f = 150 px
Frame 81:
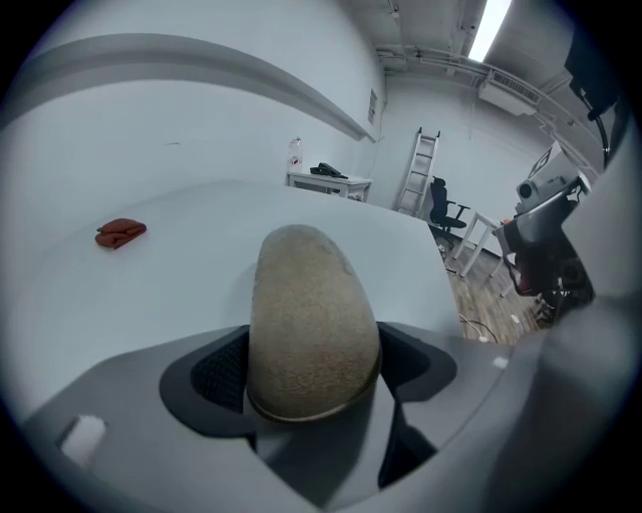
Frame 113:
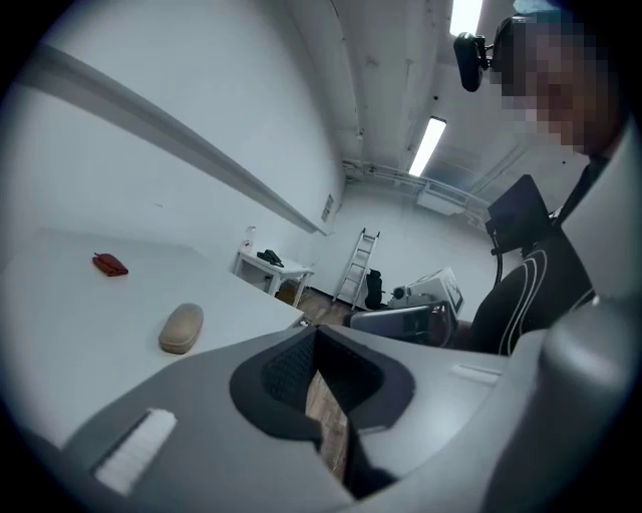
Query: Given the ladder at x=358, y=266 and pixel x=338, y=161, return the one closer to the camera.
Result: pixel x=338, y=161
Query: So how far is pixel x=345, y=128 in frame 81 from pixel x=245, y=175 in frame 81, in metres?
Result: 1.71
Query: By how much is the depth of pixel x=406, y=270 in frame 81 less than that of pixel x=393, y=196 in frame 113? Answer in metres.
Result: 3.55
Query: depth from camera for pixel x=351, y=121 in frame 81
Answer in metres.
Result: 1.59
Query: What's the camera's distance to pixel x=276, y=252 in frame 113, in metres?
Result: 2.21
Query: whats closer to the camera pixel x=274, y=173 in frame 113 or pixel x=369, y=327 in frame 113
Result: pixel x=369, y=327 in frame 113
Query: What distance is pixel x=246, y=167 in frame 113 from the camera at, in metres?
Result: 1.06
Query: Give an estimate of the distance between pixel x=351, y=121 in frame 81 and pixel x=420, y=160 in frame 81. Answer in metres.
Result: 1.84
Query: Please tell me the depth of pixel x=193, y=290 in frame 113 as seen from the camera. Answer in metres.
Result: 0.48
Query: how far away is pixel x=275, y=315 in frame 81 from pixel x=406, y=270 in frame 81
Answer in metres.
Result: 0.20
